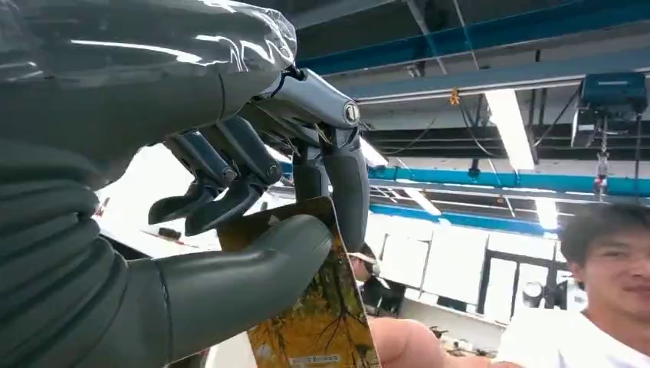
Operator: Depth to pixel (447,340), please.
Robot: 2369 mm
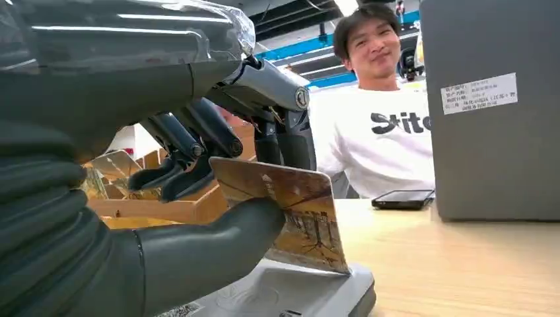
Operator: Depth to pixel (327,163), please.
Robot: 828 mm
